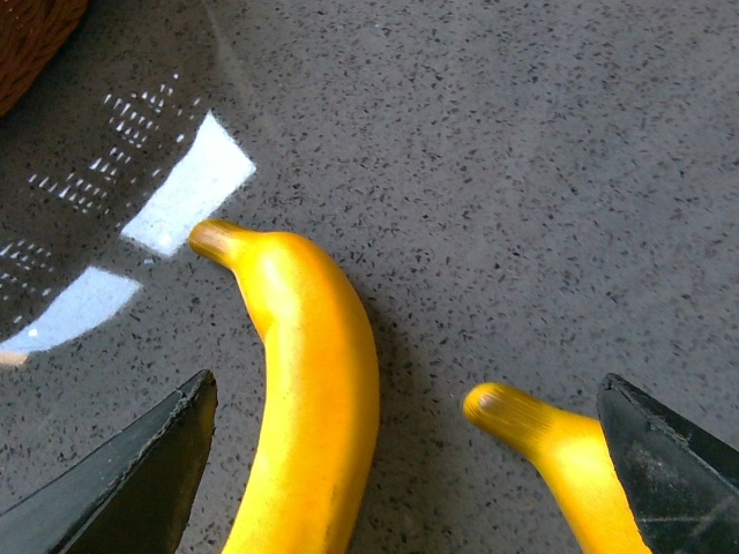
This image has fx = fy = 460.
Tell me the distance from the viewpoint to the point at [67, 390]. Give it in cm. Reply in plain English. Looking through the camera, the point at [67, 390] is about 19.0 centimetres away.
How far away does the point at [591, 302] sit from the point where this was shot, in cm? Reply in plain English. From the lens, the point at [591, 302] is about 16.9 centimetres away.
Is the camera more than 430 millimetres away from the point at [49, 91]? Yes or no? No.
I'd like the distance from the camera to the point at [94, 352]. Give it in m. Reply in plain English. Measured from the camera, the point at [94, 352] is 0.192 metres away.
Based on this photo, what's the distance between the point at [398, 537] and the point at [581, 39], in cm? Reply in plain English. Between the point at [398, 537] and the point at [581, 39], the distance is 21.2 centimetres.
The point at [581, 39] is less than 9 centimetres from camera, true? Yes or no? No.
